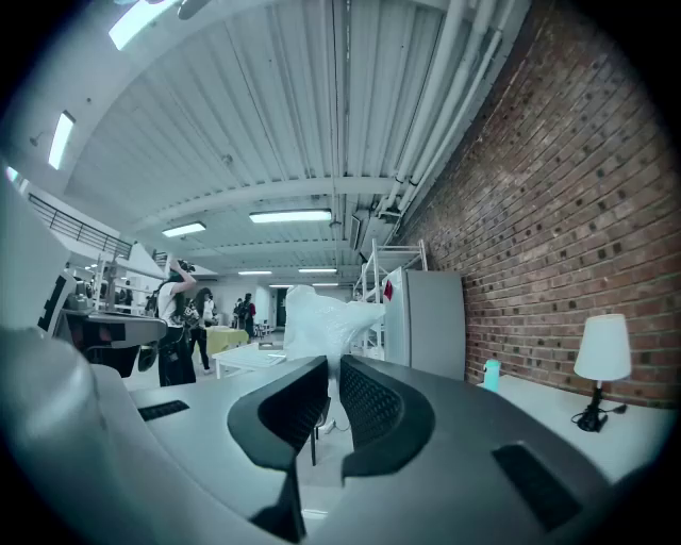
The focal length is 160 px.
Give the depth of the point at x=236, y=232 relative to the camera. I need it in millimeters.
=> It's roughly 3086 millimeters from the lens.
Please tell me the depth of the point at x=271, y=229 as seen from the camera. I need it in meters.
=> Depth: 3.095 meters.
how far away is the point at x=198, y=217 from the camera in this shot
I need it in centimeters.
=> About 239.1 centimeters from the camera.
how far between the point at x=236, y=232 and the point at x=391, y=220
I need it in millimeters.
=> Somewhere around 3103 millimeters.
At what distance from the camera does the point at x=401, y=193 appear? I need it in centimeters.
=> It's 189.2 centimeters away.
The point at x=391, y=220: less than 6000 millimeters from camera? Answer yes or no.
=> Yes.
